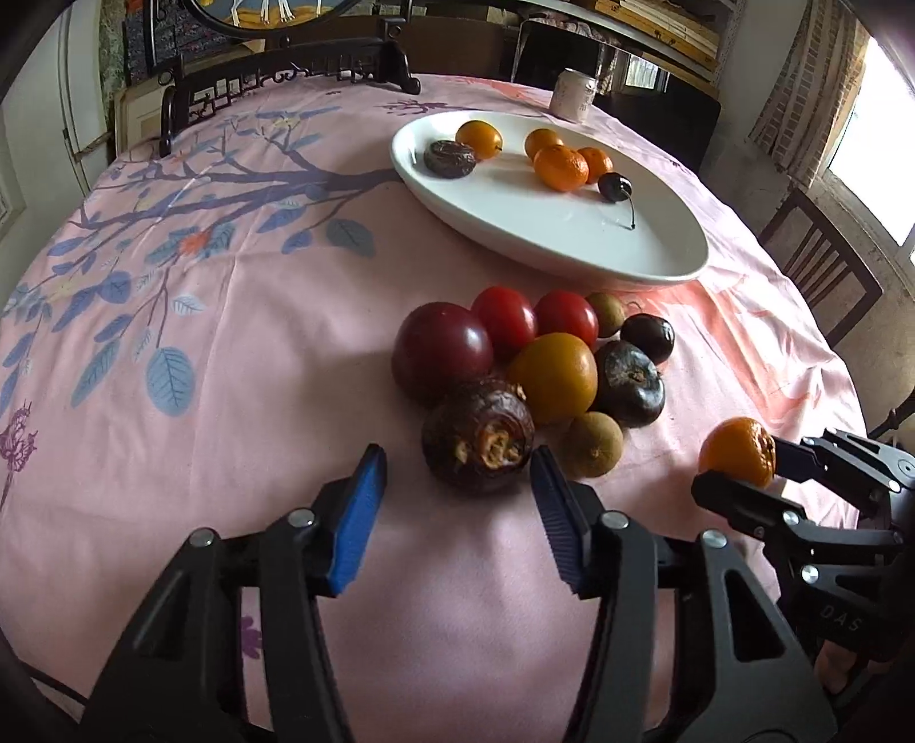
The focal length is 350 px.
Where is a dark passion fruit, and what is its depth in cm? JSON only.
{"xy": [478, 437], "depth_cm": 10.8}
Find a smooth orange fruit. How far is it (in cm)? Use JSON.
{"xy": [738, 447], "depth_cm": 10.6}
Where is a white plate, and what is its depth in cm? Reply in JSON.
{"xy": [576, 236], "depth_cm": 22.0}
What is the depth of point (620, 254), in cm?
21.9
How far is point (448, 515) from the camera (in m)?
0.116
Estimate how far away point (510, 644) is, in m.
0.089
